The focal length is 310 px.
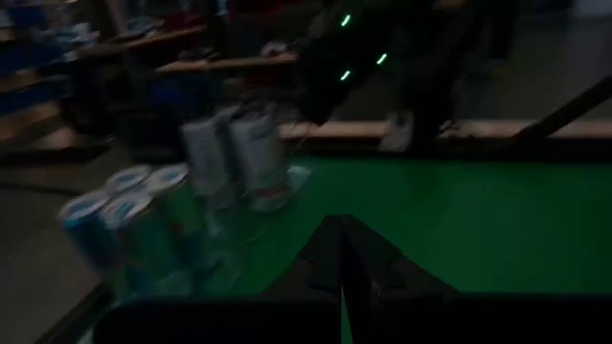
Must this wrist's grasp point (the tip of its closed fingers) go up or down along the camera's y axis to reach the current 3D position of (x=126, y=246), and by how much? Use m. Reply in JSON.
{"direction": "down", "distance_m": 0.052}

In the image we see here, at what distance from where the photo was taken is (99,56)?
3.011 metres

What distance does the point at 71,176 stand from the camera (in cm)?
274.9

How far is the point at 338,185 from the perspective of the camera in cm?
53.8

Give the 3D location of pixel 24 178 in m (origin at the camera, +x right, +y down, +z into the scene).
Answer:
(-2.672, 0.030, 2.886)

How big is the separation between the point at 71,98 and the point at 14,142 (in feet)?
3.082

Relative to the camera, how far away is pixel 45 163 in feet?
10.281

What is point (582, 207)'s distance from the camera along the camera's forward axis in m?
0.408

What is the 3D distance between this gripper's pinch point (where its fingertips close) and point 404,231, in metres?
0.335

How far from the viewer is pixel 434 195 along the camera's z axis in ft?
1.561

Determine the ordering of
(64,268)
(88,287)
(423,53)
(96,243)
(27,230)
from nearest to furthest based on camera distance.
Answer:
(96,243) < (88,287) < (423,53) < (64,268) < (27,230)

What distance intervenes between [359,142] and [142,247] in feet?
1.474

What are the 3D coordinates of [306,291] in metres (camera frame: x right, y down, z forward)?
(0.000, 0.022, 0.057)

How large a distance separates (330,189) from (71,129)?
4.139 metres

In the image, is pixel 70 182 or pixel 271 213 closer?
pixel 271 213

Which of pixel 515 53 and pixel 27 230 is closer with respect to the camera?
pixel 27 230

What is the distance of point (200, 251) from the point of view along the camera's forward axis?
1.260 ft

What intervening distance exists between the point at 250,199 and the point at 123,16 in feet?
13.772

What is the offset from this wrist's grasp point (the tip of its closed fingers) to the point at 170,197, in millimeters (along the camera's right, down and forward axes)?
(-161, 5, 229)

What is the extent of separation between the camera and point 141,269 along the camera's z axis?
12.86 inches

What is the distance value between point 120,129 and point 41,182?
2.632 feet

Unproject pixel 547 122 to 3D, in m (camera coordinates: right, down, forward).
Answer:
(0.383, -0.084, 0.491)

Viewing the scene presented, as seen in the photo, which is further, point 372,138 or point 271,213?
point 372,138

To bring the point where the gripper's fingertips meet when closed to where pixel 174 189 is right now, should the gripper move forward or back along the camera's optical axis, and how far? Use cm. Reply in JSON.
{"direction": "forward", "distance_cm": 23.2}

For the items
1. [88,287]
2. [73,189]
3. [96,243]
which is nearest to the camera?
[96,243]

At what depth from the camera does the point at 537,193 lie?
446mm

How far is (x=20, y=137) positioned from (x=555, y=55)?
613.9 cm
